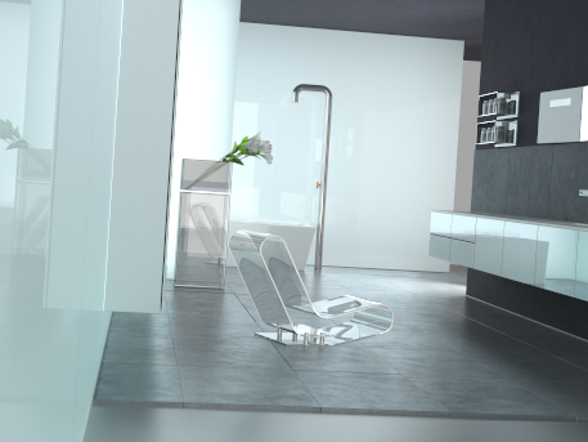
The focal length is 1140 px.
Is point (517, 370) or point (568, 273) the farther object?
point (568, 273)

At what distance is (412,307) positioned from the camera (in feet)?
41.6

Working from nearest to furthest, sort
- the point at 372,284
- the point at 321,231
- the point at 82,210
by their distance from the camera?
the point at 82,210 → the point at 372,284 → the point at 321,231

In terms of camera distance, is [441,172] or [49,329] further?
[441,172]

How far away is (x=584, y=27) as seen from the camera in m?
11.1

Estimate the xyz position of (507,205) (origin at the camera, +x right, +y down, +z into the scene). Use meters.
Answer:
(2.45, -0.18, 13.08)

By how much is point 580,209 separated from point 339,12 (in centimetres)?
653

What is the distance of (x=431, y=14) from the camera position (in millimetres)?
16029

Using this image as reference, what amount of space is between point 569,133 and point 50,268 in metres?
9.12

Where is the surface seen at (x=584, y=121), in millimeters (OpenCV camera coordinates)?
(2780, -948, 10860)

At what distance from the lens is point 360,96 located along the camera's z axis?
1822cm

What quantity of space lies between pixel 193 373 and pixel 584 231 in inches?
132

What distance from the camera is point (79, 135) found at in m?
3.54

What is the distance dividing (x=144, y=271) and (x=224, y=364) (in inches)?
35.5

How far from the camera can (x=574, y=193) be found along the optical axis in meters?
11.1

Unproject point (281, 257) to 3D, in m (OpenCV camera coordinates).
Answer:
(-0.10, 0.29, 9.17)

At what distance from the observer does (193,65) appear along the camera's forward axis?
14042 mm

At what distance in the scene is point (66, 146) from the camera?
2.99m

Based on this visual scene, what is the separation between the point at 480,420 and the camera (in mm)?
6638

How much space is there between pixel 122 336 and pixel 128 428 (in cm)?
315

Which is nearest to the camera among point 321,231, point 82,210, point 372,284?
point 82,210

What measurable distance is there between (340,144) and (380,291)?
4.43 meters

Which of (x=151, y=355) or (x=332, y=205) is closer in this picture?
(x=151, y=355)
